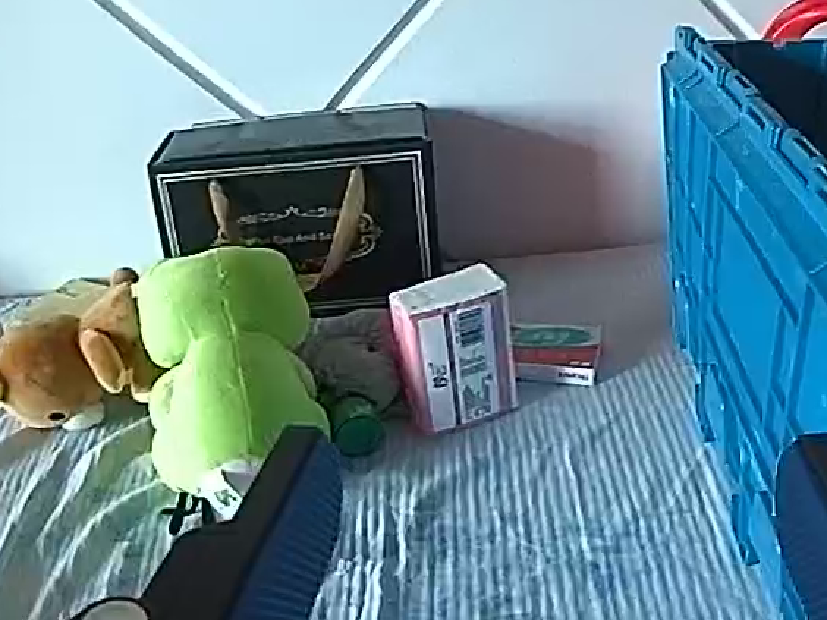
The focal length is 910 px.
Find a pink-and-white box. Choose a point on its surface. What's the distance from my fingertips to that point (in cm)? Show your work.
Where the fingertips would meet: pixel (557, 464), depth ~ 12.9 cm
Pink-and-white box: pixel (449, 331), depth ~ 69.0 cm
Ahead = object depth - fingertip depth = 69.0 - 12.9 = 56.1 cm
Right of the fingertips ~ -7.9 cm
Down from the fingertips ~ 5.3 cm
Total distance = sqrt(ahead**2 + right**2 + down**2) = sqrt(56.1**2 + (-7.9)**2 + 5.3**2) = 56.9 cm
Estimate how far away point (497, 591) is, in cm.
56.0
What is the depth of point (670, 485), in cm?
65.7
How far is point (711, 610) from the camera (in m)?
0.538
